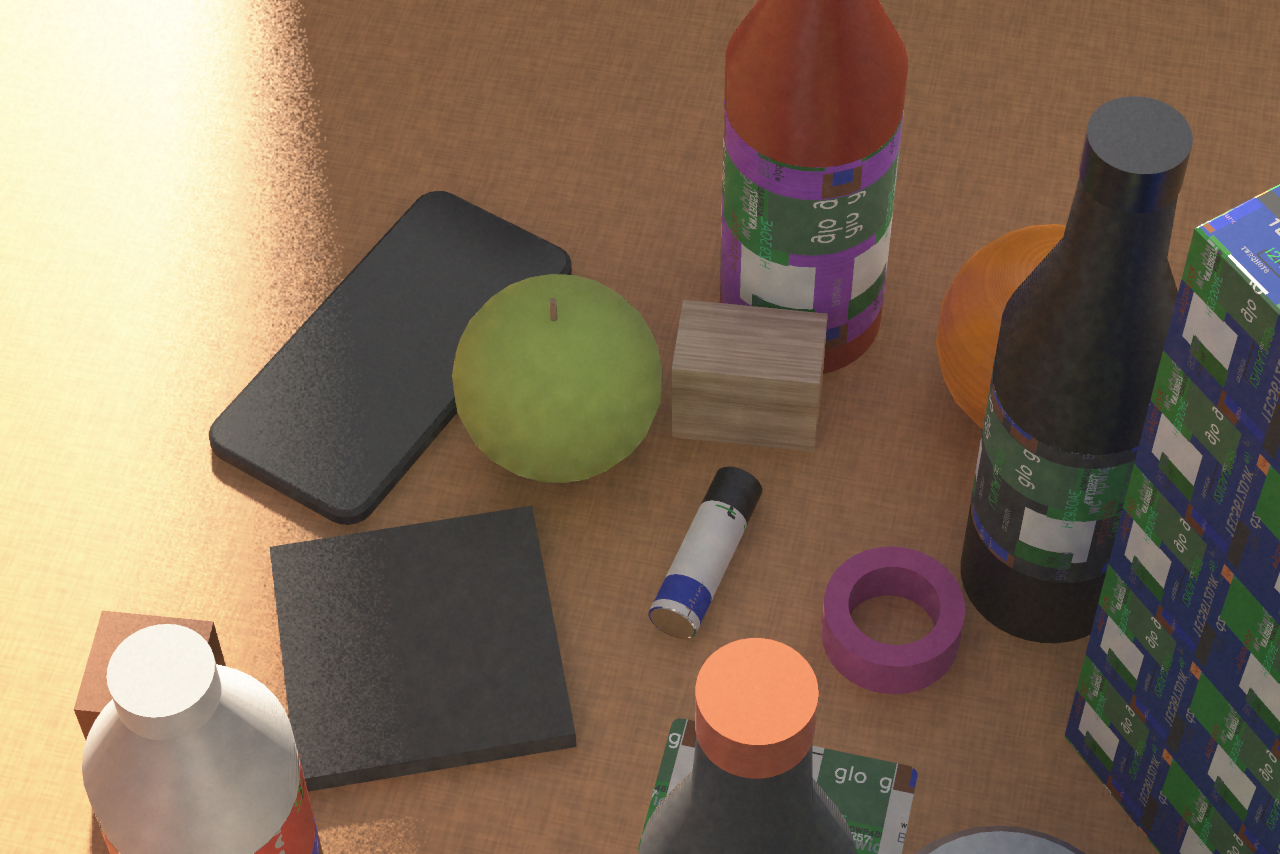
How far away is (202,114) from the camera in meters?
1.046

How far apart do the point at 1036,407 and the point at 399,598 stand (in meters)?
0.242

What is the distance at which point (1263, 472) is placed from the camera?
0.676 meters

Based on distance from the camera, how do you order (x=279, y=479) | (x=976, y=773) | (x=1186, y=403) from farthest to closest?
1. (x=279, y=479)
2. (x=976, y=773)
3. (x=1186, y=403)

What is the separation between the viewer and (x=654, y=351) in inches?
35.77

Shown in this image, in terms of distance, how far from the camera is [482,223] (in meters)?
0.999

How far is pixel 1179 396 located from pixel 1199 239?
6.0 cm

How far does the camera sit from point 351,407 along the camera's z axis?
0.947 m

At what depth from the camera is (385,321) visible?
3.184ft

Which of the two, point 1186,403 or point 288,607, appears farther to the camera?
point 288,607

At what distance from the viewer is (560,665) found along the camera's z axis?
87.9cm

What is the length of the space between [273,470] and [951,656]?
10.07 inches

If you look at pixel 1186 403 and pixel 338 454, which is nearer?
pixel 1186 403

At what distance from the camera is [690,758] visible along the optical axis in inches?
34.13

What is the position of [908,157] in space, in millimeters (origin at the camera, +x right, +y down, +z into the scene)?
(109, -109, 1028)

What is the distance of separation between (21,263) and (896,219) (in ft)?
1.137

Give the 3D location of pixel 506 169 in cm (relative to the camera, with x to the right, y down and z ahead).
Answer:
(-5.4, -10.4, 102.6)
